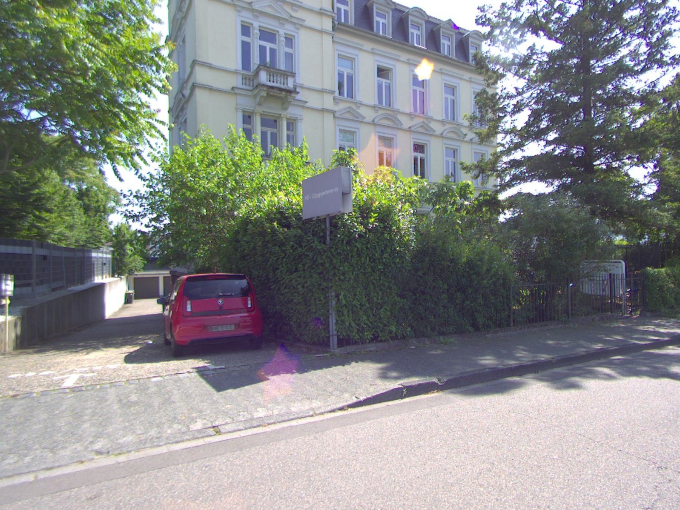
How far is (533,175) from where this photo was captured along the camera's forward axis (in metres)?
16.4

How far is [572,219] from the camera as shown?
1027 centimetres

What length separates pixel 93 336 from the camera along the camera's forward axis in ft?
40.1

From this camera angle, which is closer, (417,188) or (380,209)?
(380,209)

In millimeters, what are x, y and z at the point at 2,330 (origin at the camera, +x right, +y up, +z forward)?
(-7456, -1603, 9344)

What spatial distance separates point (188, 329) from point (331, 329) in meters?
2.45

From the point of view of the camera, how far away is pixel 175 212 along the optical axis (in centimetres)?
1199

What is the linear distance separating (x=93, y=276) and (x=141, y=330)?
55.9 ft

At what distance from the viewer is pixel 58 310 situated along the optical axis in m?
14.6

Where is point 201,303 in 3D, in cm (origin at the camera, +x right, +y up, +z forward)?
(-243, -81, 738)

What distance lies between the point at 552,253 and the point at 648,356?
3.88 m

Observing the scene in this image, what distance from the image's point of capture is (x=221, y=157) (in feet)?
47.8

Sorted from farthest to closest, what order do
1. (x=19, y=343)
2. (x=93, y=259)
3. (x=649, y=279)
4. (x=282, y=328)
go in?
(x=93, y=259)
(x=649, y=279)
(x=19, y=343)
(x=282, y=328)

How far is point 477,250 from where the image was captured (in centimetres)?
885

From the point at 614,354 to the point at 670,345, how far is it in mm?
1790

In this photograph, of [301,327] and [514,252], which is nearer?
[301,327]

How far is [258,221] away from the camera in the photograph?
9.15m

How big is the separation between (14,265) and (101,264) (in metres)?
19.4

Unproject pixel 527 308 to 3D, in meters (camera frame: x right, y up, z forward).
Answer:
(5.09, -1.39, 11.30)

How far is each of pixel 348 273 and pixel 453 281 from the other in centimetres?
253

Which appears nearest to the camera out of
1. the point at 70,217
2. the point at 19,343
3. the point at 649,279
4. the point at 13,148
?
the point at 19,343

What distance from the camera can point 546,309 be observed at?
1068cm

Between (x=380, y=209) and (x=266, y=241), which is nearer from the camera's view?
(x=380, y=209)
